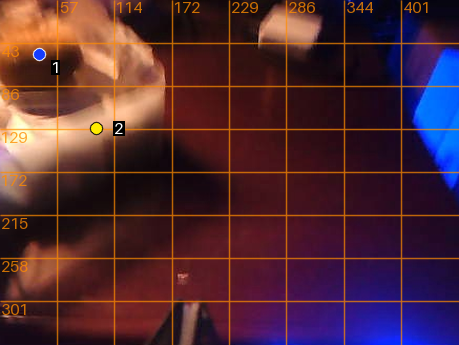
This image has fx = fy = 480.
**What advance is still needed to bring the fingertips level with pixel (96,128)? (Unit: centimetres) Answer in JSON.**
{"answer_cm": 26.6}

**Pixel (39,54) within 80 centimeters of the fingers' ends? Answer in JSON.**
{"answer": true}

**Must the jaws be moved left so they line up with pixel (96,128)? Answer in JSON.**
{"answer": true}

